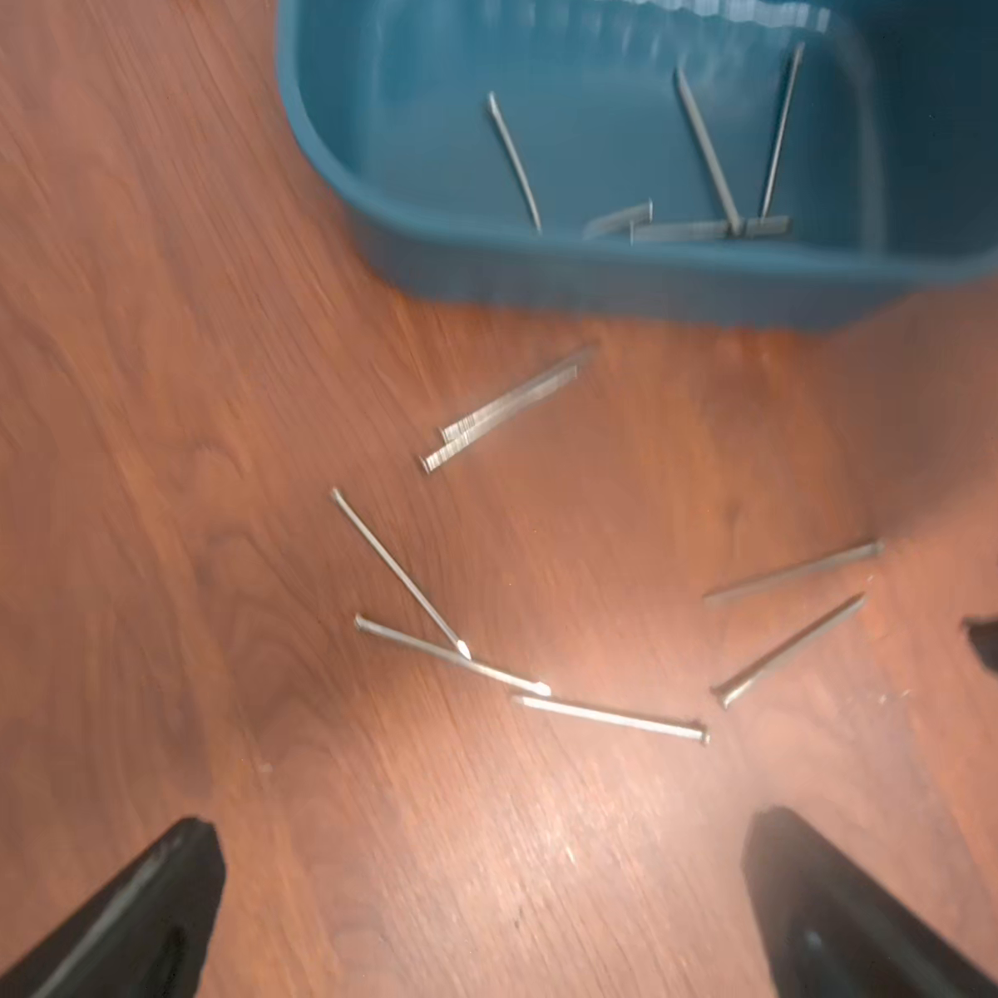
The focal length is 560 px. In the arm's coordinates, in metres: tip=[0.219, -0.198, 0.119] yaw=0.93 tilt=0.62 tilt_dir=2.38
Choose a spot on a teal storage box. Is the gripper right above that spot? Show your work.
Teal storage box: pixel (654, 284)
Spot straight below the gripper: (465, 701)
Offset right in the image ≈ 0.062 m
Offset up in the image ≈ 0.133 m
Image right, in the arm's axes = (cos(yaw), sin(yaw)) = (cos(0.93), sin(0.93)) = (0.598, 0.802)
Image up, in the arm's axes = (-sin(yaw), cos(yaw)) = (-0.802, 0.598)
Move = offset right * image right + offset up * image up = 0.062 * (0.598, 0.802) + 0.133 * (-0.802, 0.598) = (-0.070, 0.129) m
Target = tip + move = (0.219, -0.198) + (-0.070, 0.129) = (0.149, -0.069) m
Length of the move = sqrt((-0.070)^2 + 0.129^2) = 0.147 m
Lined up (within 0.02 m)? 0.147 >= 0.02, so no
